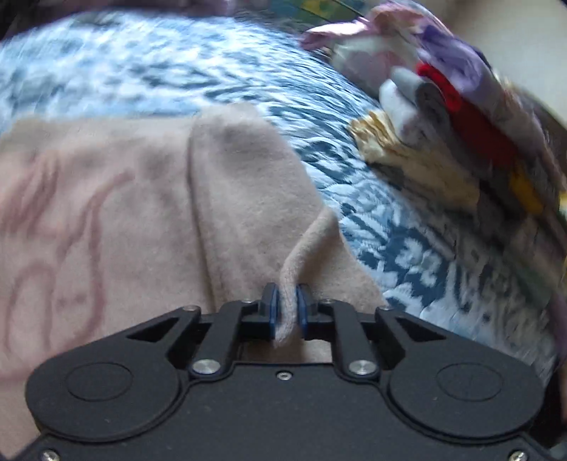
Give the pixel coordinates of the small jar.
I don't see the small jar anywhere in the frame.

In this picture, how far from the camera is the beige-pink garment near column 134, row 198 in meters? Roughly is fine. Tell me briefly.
Somewhere near 0.16 meters.

